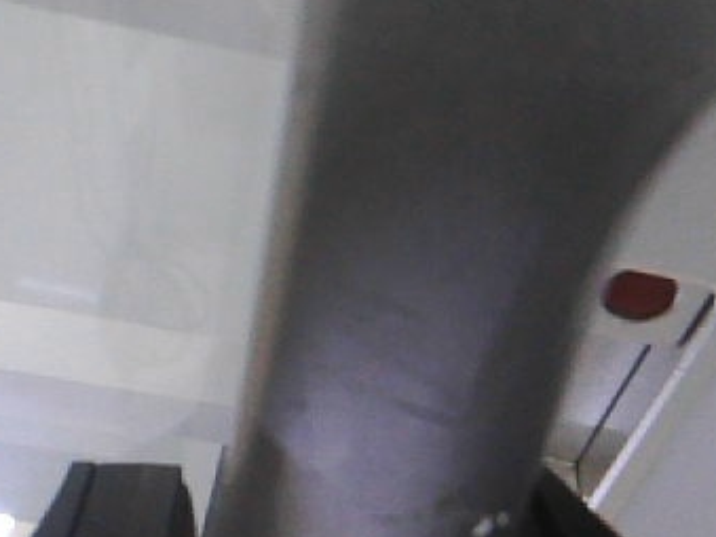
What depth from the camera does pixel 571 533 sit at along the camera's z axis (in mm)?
91

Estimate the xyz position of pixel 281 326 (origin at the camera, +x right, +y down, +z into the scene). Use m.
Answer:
(-0.005, 0.004, 0.071)

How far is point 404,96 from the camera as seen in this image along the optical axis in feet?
0.189

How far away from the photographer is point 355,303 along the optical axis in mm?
67

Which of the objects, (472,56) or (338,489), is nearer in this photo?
(472,56)

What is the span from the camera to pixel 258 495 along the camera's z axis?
0.266 feet

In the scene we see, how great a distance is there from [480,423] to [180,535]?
3.6cm

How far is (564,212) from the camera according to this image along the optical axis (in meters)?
0.062

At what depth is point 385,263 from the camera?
0.212 ft

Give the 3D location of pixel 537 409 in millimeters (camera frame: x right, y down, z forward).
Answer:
(12, 10, 73)

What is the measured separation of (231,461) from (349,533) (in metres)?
0.012

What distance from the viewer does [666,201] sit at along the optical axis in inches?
7.89

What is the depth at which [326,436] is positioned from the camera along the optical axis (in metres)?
0.074

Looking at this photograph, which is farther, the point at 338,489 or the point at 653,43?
the point at 338,489

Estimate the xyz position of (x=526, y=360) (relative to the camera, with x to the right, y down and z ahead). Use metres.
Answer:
(0.011, 0.006, 0.069)

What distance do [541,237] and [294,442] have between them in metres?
0.025

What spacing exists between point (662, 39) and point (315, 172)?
2.1cm

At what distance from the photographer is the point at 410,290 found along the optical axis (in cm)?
6.5
